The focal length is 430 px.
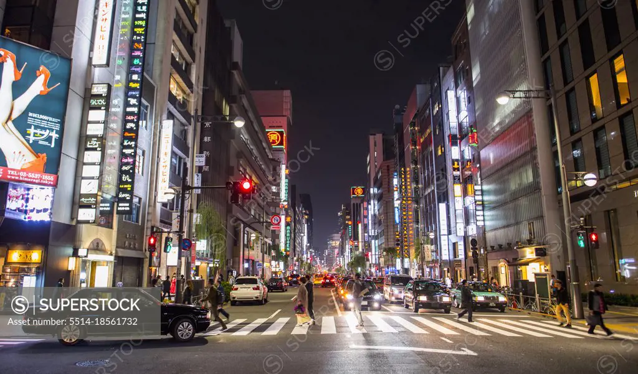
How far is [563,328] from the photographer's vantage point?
15.7 m

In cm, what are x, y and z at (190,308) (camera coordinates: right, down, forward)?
(-388, 370, 1298)

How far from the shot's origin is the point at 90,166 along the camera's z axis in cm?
2408

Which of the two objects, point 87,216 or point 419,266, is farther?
point 419,266

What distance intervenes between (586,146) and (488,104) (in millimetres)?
18080

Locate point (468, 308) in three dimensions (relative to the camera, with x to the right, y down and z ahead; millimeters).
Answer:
(6047, 4928, 17297)

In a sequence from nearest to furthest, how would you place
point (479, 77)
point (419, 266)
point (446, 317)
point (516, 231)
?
point (446, 317)
point (516, 231)
point (479, 77)
point (419, 266)

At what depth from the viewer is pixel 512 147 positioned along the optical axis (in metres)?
40.6

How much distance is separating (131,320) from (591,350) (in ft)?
39.8

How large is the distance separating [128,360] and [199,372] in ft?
7.63

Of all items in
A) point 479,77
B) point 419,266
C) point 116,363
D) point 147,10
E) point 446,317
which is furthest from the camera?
point 419,266

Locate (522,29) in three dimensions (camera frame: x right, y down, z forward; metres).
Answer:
(17.66, -13.69, 37.22)

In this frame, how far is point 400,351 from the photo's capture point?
10.5 meters

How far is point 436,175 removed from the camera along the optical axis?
66.9m

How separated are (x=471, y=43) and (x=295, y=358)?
4958 cm

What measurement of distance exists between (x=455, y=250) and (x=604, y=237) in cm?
3415

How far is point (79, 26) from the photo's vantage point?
24.5 meters

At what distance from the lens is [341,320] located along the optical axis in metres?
17.9

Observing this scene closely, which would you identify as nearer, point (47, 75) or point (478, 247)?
point (47, 75)

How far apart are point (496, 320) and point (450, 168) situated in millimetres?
41759

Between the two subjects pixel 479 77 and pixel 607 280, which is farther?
pixel 479 77

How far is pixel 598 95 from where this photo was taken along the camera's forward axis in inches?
1094

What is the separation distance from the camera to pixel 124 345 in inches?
462
